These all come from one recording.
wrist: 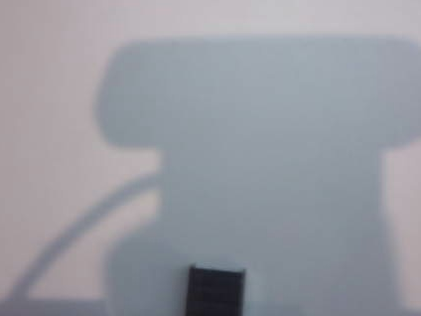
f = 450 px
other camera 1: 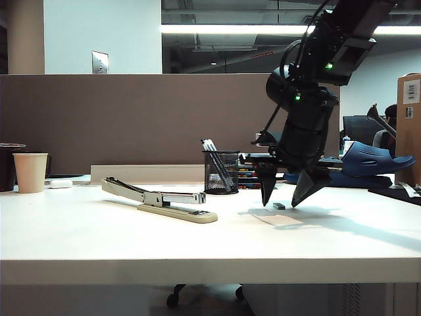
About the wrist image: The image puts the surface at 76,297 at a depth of 0.109 m.
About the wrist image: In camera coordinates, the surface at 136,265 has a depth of 0.108 m.
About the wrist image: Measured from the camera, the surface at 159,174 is 0.108 m away.
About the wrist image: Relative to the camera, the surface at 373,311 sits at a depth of 0.099 m.
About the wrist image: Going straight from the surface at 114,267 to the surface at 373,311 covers 0.060 m.
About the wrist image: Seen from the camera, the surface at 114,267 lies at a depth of 0.108 m.
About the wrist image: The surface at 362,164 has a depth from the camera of 0.101 m.
